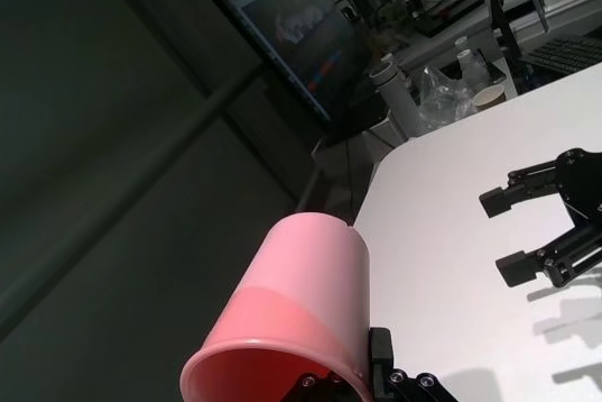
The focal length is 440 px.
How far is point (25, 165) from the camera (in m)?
0.824
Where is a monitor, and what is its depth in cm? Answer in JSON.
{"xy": [283, 12], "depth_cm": 110.3}
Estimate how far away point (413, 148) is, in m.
0.763
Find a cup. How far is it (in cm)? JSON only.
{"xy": [492, 94], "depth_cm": 95.1}
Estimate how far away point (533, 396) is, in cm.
31.6
